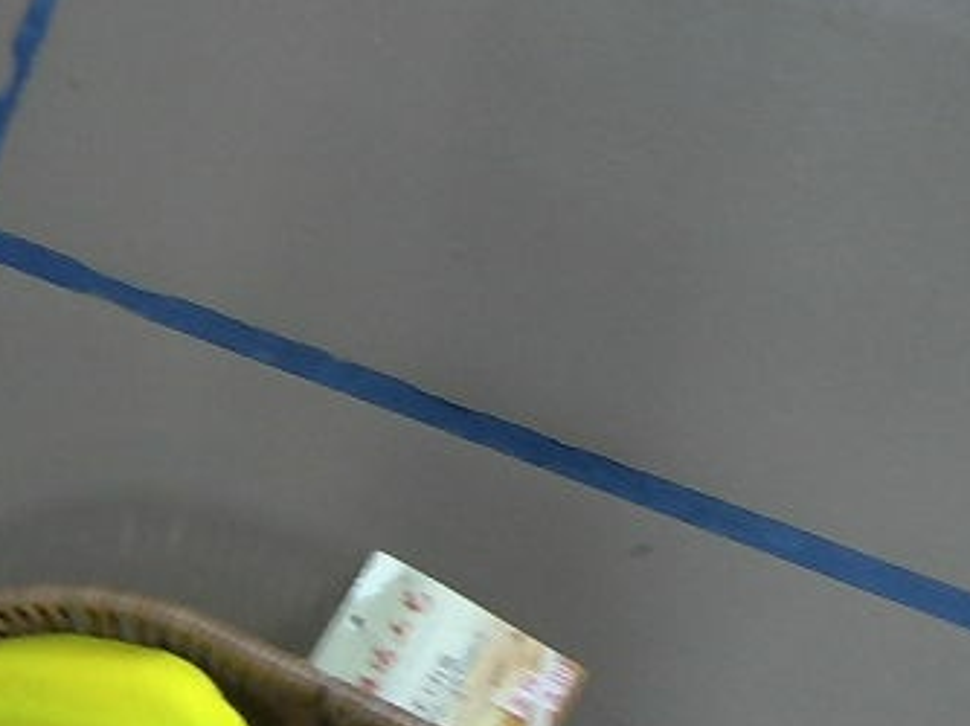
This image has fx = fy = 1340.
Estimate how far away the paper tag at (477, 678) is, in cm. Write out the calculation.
Physical size ≈ 7.3 cm
Opposite edges: (342, 605), (559, 722)
Size in the image = √((559 − 342)² + (722 − 605)²) = 247 px
Depth = focal length × physical size / size in the image = 1340 × 7.3 / 247 = 39.6 cm
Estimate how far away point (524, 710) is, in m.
0.392
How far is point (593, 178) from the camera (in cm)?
41.4
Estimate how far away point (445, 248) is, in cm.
41.6
